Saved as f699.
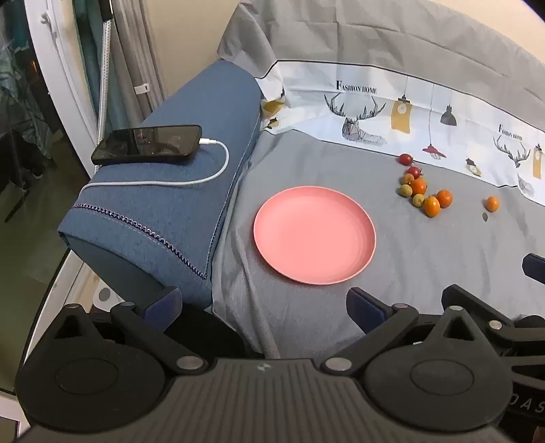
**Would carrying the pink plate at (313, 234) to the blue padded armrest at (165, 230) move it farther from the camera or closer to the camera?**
Closer

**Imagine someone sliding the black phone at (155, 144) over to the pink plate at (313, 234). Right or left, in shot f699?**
Right

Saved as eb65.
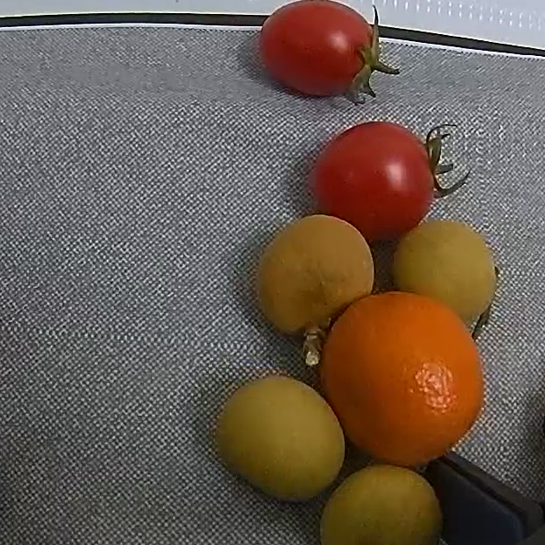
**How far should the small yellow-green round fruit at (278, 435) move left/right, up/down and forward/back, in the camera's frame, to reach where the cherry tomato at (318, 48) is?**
16 millimeters right; 101 millimeters up; 36 millimeters forward

